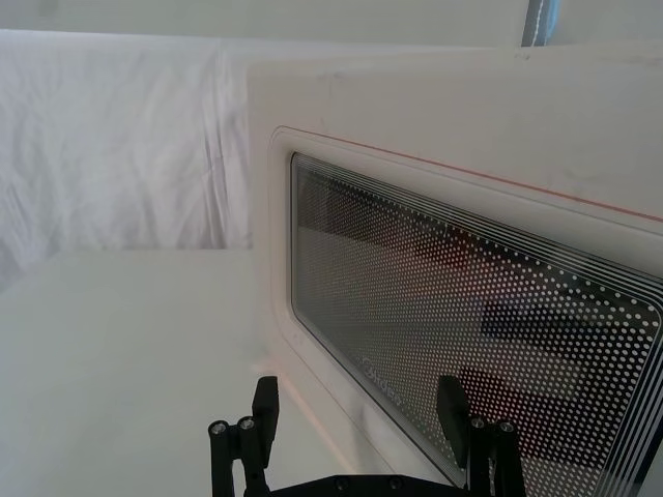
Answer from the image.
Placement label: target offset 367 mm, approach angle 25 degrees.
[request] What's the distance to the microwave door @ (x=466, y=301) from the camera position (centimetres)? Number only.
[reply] 18.0
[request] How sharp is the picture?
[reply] The picture is a little soft, though the main shapes are still easy to make out.
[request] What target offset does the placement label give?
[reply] The label gives a target offset of 367 mm.
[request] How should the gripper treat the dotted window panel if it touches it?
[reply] Touch it gently and avoid scraping it, since the glossy panel could get scratched.
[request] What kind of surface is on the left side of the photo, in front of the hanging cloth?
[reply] A plain, smooth white surface
